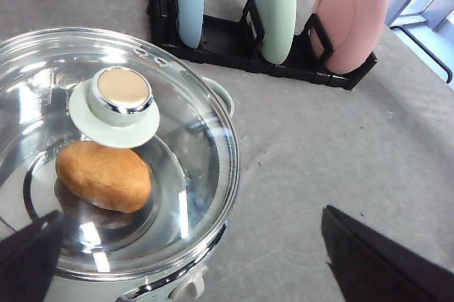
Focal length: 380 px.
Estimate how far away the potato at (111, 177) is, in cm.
34.9
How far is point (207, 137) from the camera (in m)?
0.390
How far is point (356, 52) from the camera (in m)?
0.643
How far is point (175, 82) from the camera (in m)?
0.393
